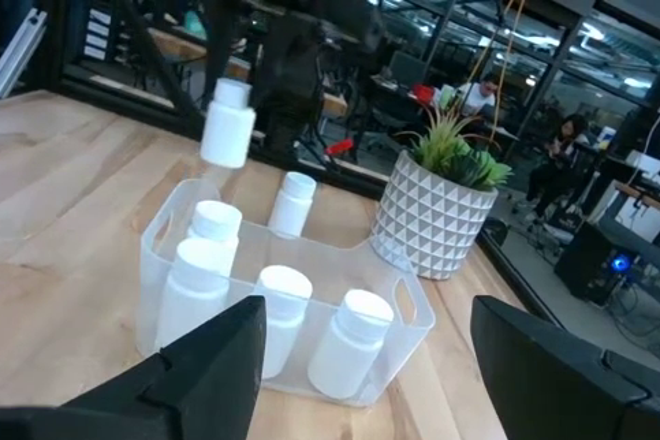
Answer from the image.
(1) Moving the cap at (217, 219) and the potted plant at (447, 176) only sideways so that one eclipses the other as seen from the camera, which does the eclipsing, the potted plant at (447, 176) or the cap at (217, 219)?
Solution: the cap
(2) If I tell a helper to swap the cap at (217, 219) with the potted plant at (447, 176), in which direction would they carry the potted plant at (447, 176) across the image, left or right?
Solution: left
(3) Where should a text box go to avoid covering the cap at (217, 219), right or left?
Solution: right
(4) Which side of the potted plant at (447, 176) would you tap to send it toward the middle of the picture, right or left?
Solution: right
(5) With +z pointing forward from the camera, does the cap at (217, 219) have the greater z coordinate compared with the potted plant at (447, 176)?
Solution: no
